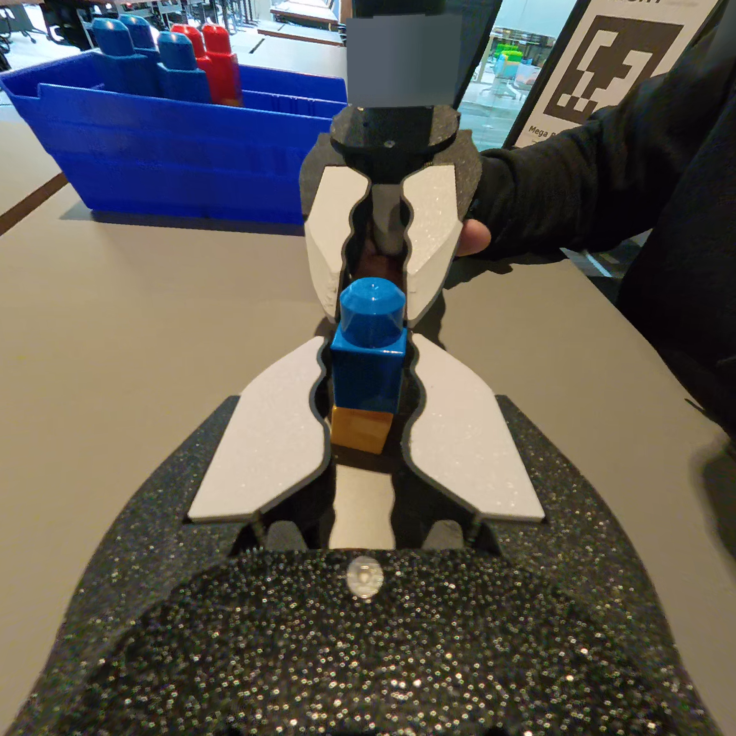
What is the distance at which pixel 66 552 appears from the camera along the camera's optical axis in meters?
0.14

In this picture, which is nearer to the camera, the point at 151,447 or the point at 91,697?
the point at 91,697

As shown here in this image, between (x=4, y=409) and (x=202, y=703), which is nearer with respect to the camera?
(x=202, y=703)

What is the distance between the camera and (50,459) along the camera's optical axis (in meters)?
0.16

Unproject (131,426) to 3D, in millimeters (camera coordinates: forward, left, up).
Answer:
(179, 137, -34)

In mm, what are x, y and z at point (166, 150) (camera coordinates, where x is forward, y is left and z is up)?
(280, 182, 197)

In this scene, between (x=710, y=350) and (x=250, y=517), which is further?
(x=710, y=350)

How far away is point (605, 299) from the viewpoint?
323 millimetres

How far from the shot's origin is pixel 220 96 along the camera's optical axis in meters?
0.36

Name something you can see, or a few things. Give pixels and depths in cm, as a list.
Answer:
- grey table [139,318]: 23.4 cm
- blue bin [171,159]: 28.6 cm

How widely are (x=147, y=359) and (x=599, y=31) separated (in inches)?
36.38

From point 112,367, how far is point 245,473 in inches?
7.66

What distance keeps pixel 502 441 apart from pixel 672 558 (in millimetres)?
177

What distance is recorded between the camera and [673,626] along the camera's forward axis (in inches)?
5.77

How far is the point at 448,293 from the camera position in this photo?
301 millimetres

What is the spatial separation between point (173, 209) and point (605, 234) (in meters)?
0.47

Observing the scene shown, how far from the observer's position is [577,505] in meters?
0.07

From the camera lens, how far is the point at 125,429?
0.583 feet
